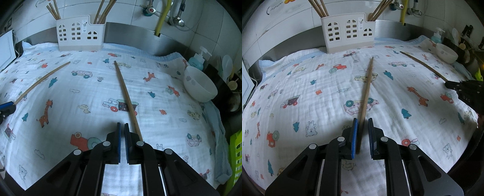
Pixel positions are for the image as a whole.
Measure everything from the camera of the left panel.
Using depth, how far is the point at 113,54 from the white bowl near 199,86, in centimetres? Reply in plain English. The distance is about 27.8 cm.
If I drew a straight line from the point at 119,94 to the point at 186,116, how long would it be, in centimetres? Reply in plain English. That's roughly 15.1 cm.
Find the distance between the point at 107,56 and the point at 114,145. (Unit: centimetres) Reply in plain English. Best guess: 27.2 cm.
Guess how far the white bowl near 199,86 is from the lens. (Unit: centimetres) Reply in plain English. About 16.2 cm.
How far is the point at 107,56 from where the picture was taken, in centimetres? Reply in plain English. I'd say 27.0 cm.
How far off is the point at 56,119 from whoever took this picture, in centimetres? Reply in plain English. Close to 11.5 cm.
Report the depth value at the point at 119,94. (Unit: centimetres) Reply in plain English. 16.8 cm or so.
